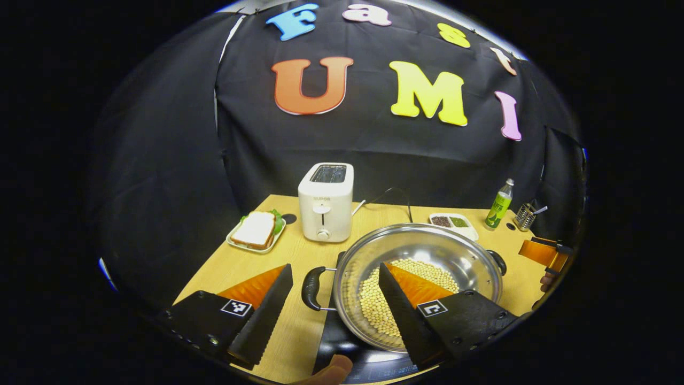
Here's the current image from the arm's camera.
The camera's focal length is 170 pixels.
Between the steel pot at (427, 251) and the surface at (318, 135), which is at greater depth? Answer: Looks like the surface at (318, 135).
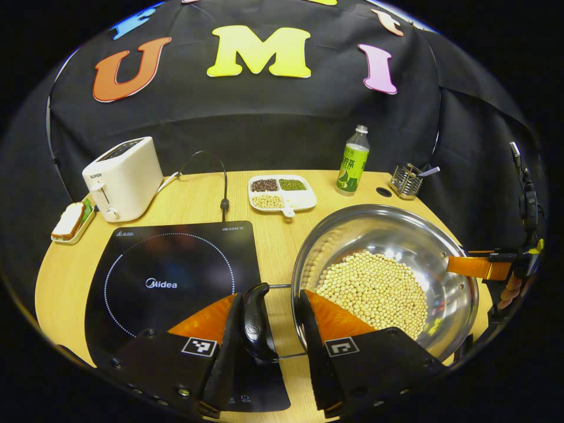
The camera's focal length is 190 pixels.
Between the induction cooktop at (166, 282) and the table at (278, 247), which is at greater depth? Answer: Looks like the table.
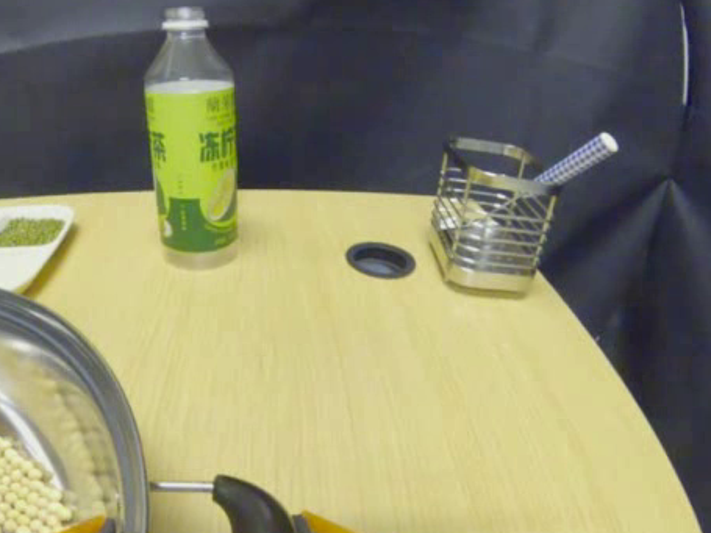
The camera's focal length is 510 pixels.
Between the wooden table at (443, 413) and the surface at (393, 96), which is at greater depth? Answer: Looks like the surface at (393, 96).
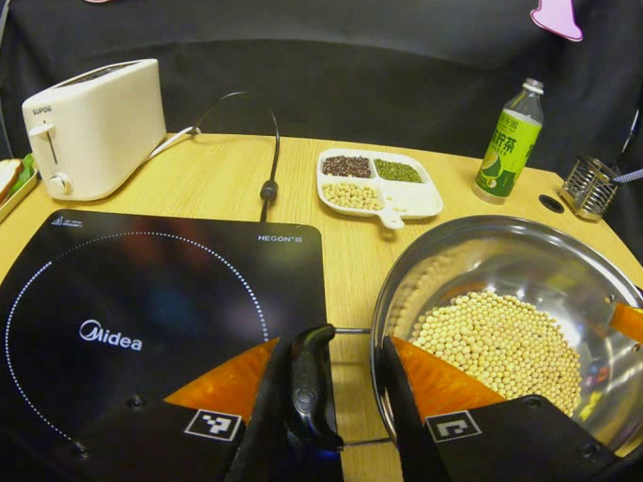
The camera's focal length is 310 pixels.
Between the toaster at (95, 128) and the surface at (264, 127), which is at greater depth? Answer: Looks like the surface at (264, 127).
